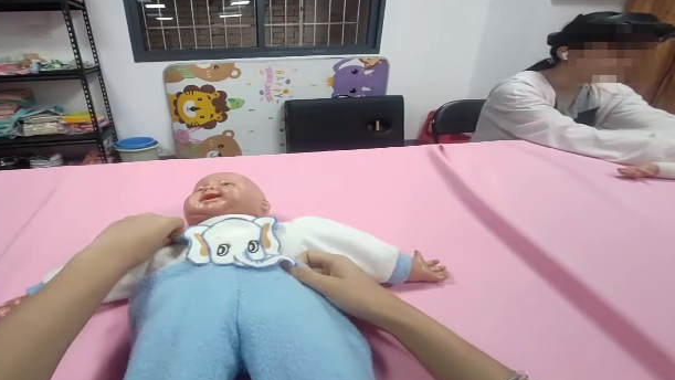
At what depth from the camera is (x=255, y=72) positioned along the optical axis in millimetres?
2103

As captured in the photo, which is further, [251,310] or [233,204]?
[233,204]

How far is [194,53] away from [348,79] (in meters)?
1.09

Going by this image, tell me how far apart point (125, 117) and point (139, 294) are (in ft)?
7.28

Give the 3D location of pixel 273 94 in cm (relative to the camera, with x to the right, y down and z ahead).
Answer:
(-41.9, -85.7, 227.2)

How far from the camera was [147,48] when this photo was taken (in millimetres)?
1843

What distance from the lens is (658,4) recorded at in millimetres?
2394

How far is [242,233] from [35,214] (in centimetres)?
43.7

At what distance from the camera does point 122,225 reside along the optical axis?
0.35 metres

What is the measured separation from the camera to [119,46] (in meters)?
1.75

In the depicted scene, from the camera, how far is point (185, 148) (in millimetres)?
2193

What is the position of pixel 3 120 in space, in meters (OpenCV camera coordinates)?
(-2.081, -0.553, 1.736)

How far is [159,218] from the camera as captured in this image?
37.8 cm

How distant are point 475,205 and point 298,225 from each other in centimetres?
34.7

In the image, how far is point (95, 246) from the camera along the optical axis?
311 millimetres

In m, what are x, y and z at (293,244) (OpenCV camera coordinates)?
(-0.052, 0.081, 0.418)

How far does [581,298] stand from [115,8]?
2441 millimetres

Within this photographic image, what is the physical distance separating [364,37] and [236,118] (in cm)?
114.7

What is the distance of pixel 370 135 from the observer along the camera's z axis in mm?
2707
